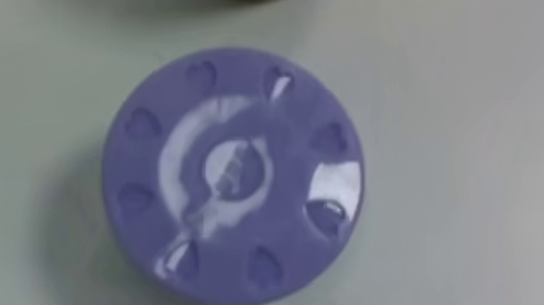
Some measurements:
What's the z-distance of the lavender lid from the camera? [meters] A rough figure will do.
0.26 m.
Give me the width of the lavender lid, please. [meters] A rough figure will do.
0.08 m.
